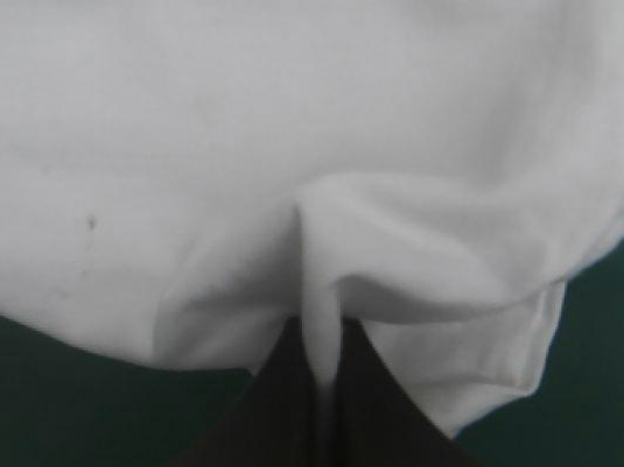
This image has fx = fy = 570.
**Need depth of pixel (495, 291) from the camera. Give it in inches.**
~4.7 inches

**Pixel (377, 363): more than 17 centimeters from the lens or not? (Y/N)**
N

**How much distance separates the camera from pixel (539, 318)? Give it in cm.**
~12.8 centimeters

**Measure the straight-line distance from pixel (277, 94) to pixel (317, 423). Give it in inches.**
~2.7 inches

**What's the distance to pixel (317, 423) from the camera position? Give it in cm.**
~10.4 centimeters

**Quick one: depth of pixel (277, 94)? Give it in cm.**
~12.5 centimeters

